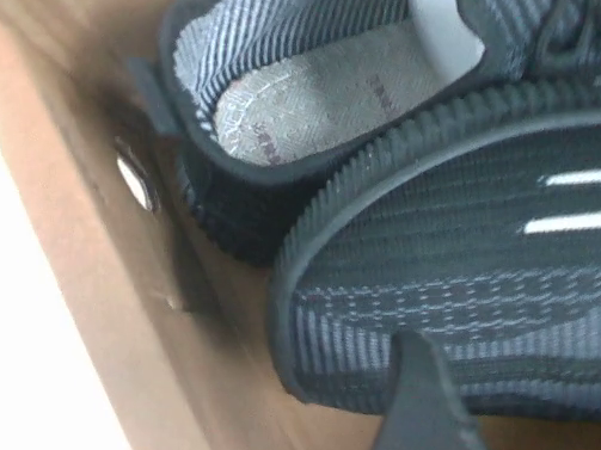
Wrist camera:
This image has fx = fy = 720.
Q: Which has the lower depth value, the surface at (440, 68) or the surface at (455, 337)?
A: surface at (455, 337)
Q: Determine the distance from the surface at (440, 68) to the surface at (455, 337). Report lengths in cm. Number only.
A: 10.5
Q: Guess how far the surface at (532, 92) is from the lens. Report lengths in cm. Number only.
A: 18.8
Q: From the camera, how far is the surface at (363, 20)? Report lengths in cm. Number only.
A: 24.7
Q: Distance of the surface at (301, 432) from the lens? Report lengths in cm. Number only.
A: 26.7
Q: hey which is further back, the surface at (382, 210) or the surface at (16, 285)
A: surface at (16, 285)
